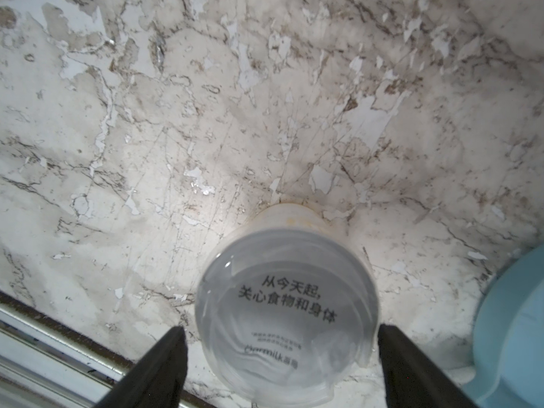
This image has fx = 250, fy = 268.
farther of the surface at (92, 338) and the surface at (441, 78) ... The surface at (92, 338).
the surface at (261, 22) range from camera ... 12.0 centimetres.
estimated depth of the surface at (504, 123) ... 12.6 centimetres.
